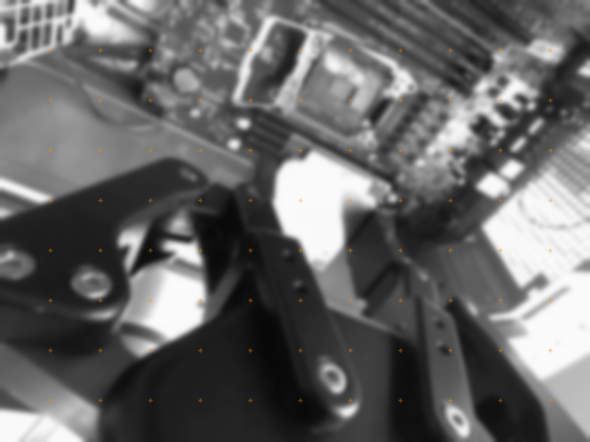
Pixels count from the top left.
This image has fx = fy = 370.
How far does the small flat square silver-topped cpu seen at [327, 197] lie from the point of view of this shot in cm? I'd say 14.5 cm.
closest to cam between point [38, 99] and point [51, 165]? It looks like point [51, 165] is nearer.
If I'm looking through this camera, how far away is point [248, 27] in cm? The camera is 26.9 cm from point [248, 27].
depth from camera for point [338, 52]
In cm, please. Point [338, 52] sits about 27.4 cm away.
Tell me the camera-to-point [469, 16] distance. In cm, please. The camera is 25.7 cm from point [469, 16].
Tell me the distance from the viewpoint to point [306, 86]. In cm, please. Roughly 28.9 cm from the viewpoint.
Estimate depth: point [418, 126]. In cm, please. Approximately 30.2 cm.
